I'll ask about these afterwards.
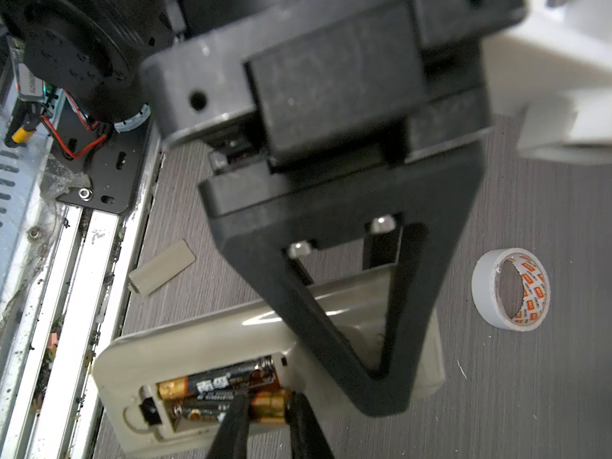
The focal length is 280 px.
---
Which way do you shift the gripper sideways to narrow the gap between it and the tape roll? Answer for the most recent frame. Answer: right
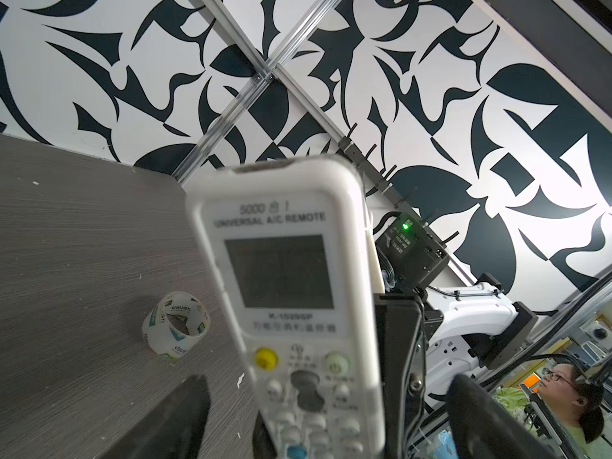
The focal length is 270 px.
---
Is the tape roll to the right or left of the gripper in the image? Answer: left
